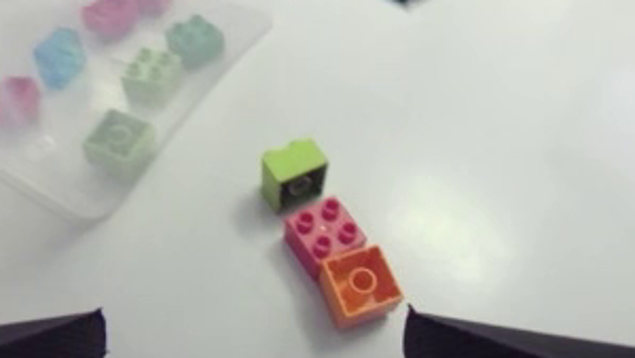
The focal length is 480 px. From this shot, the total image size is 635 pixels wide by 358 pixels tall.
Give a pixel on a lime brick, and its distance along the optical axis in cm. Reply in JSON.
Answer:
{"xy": [291, 174], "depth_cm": 25.0}

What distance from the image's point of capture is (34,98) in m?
0.164

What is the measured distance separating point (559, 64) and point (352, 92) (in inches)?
8.48

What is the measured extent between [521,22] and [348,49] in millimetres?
201

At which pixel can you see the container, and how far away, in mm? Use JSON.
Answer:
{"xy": [30, 172], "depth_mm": 268}

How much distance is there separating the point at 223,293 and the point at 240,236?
0.115 feet

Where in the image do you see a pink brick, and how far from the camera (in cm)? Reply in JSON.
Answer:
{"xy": [322, 229], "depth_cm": 24.7}

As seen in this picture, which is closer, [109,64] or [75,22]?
[75,22]

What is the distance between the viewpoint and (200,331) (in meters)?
0.226

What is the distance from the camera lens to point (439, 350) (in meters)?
0.092

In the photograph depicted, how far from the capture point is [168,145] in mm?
292

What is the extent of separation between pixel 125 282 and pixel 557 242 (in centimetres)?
26.3

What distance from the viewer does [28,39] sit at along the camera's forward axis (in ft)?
0.471

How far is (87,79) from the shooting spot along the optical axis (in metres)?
0.187

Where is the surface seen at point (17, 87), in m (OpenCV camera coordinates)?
(-0.112, -0.036, 0.153)

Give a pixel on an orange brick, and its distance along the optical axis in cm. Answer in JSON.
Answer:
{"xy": [360, 284], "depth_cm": 23.8}

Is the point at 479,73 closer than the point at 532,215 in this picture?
No

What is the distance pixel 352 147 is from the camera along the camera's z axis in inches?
12.08

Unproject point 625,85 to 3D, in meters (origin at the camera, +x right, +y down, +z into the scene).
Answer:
(0.310, -0.094, 0.402)

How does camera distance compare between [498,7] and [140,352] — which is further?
[498,7]

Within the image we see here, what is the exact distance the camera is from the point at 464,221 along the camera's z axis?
0.284 meters
